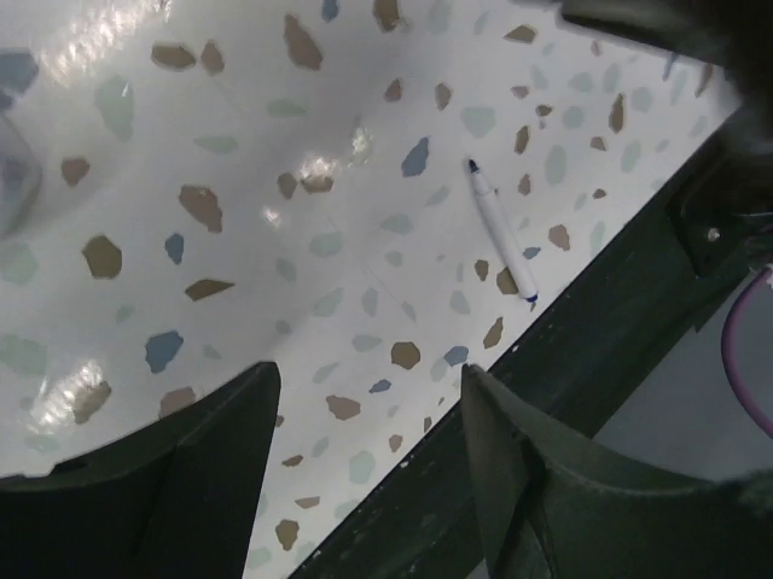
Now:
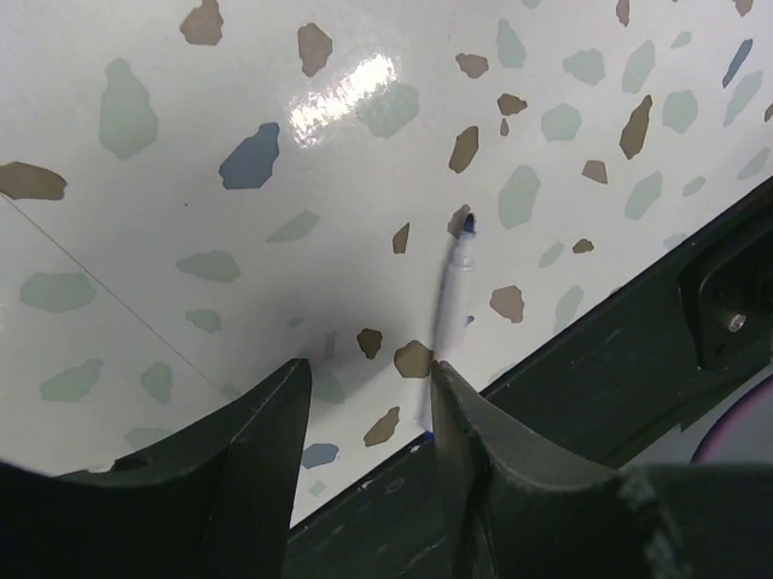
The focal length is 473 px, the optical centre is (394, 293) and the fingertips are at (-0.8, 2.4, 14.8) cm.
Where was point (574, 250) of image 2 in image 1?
[594, 197]
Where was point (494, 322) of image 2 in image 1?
[553, 251]
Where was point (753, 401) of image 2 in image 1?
[744, 304]
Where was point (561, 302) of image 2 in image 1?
[592, 234]
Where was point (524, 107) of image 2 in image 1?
[551, 111]
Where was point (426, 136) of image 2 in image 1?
[499, 136]
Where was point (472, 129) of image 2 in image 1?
[524, 128]
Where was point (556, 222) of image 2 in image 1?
[580, 179]
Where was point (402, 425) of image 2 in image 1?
[505, 331]
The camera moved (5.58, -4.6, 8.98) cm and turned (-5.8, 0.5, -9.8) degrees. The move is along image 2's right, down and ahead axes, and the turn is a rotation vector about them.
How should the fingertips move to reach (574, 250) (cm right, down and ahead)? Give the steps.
Match in image 1: (594, 197)
Lens distortion: small
With the camera's turn undone = (594, 197) rotated by (5.8, -0.5, 9.8) degrees = (611, 183)
Disparity in y = 183 - 250 = -67 px
Pixels from centre = 183 - 293 = -110 px
Depth = (focal length × move down - pixels from centre × move ahead) / disparity = (473 × (-4.6) - (-110) × 8.98) / (-67) = (-2175.8 - (-987.8)) / (-67) = -1188 / (-67) = 17.7 cm
Right of the camera = (x - centre x) × depth / focal length = (574 - 394) × 17.7 / 473 = 6.7 cm
Down from the camera = (y - centre y) × depth / focal length = (250 - 293) × 17.7 / 473 = -1.6 cm
Offset = (right, down, depth) - fingertips = (6.7, -1.6, 17.7) - (-0.8, 2.4, 14.8) = (7.5, -4.0, 2.9) cm
Would closing now pinch that exact spot? no
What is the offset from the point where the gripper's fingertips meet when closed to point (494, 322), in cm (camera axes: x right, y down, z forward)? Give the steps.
Match in image 1: (553, 251)
Lens distortion: small
With the camera's turn undone = (553, 251) rotated by (5.8, -0.5, 9.8) degrees = (559, 230)
Disparity in y = 230 - 322 = -92 px
Pixels from centre = 230 - 293 = -63 px
Depth = (focal length × move down - pixels from centre × move ahead) / disparity = (473 × (-4.6) - (-63) × 8.98) / (-92) = (-2175.8 - (-565.74)) / (-92) = -1610.06 / (-92) = 17.5 cm
Right of the camera = (x - centre x) × depth / focal length = (494 - 394) × 17.5 / 473 = 3.7 cm
Down from the camera = (y - centre y) × depth / focal length = (322 - 293) × 17.5 / 473 = 1.1 cm
Offset = (right, down, depth) - fingertips = (3.7, 1.1, 17.5) - (-0.8, 2.4, 14.8) = (4.5, -1.3, 2.7) cm
Would closing now pinch that exact spot? no
